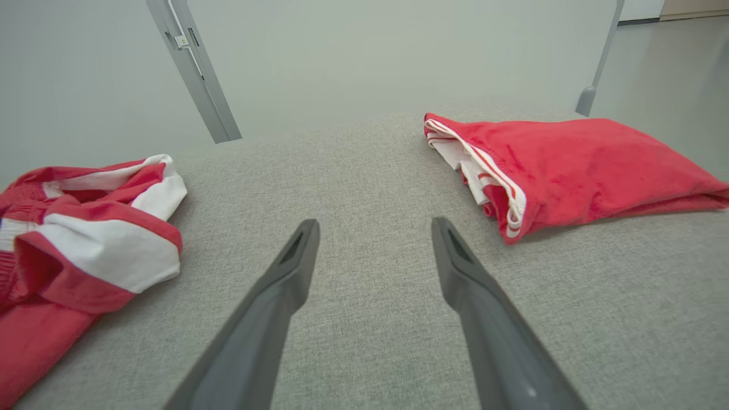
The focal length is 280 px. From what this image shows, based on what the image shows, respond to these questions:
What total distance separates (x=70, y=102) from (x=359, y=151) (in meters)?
0.763

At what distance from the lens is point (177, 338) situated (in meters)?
0.172

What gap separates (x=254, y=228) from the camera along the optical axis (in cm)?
23.7

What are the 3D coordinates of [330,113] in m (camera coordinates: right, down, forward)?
(-0.081, -0.226, 0.706)

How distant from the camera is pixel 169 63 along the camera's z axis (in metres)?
0.604

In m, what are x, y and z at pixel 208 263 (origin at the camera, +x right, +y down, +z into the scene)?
(-0.119, 0.046, 0.214)

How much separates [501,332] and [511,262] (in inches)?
5.52

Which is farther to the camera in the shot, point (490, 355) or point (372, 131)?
point (372, 131)

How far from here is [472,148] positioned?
0.231 m

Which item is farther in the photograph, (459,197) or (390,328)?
(459,197)

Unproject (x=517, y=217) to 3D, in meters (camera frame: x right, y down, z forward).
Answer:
(0.094, 0.009, 0.168)

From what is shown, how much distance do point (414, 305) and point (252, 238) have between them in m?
0.139

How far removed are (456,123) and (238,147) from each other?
0.282m

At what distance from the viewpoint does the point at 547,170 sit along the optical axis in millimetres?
210

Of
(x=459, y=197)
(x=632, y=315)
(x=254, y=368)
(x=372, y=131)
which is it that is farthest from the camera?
(x=372, y=131)

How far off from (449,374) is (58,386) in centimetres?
23.1

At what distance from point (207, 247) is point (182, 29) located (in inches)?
22.95

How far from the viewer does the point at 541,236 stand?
7.83 inches

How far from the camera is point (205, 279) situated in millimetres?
202

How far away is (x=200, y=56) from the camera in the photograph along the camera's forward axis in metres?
0.603

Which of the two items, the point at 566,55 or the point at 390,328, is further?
the point at 566,55

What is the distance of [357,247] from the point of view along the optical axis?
0.210 m

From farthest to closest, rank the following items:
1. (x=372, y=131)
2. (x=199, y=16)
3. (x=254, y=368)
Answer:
(x=199, y=16) → (x=372, y=131) → (x=254, y=368)
